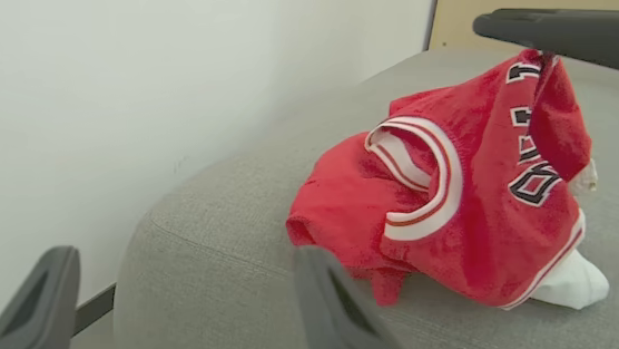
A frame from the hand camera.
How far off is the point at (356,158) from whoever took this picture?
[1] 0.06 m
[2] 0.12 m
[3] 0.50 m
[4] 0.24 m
3
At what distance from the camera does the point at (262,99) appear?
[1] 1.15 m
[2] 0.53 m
1
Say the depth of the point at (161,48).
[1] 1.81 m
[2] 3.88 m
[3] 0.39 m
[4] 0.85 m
4
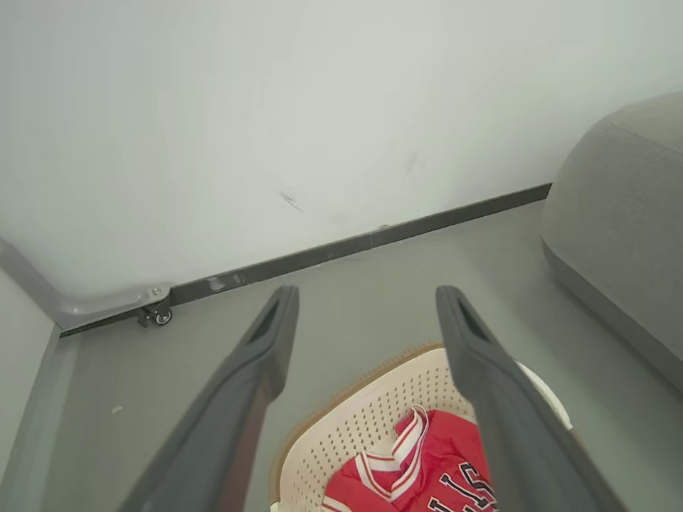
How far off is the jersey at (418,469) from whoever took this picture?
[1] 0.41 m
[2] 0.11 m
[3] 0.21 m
1
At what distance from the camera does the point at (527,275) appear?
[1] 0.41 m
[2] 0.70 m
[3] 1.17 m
2
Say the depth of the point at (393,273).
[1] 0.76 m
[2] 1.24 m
1
